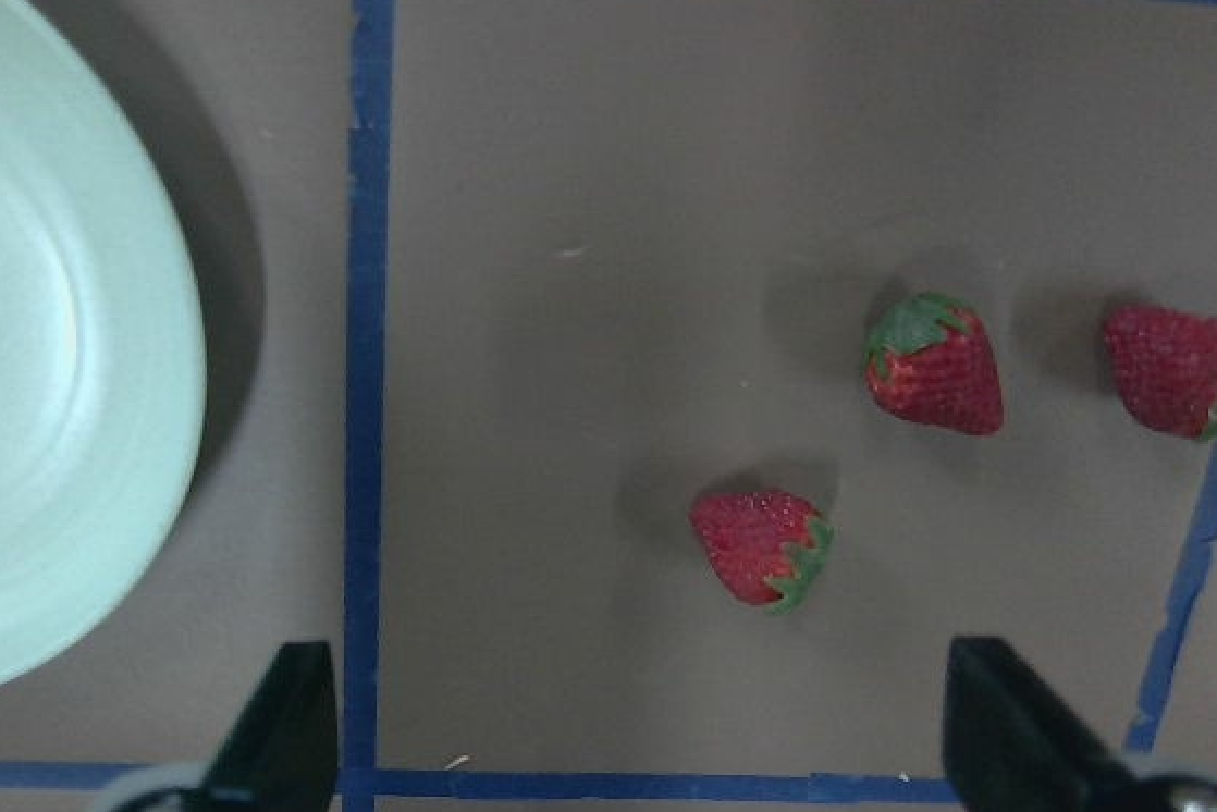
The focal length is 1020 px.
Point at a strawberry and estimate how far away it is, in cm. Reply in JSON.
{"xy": [930, 362], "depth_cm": 24.1}
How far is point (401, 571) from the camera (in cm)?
28.3
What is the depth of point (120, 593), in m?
0.25
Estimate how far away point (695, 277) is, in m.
0.26
